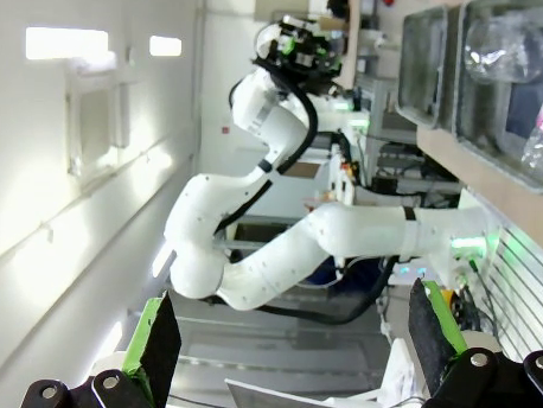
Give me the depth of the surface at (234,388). approx. 35.7 inches
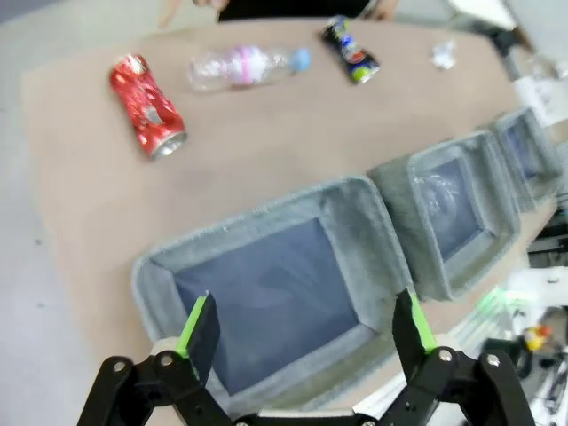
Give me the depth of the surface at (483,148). approx. 21.2 inches
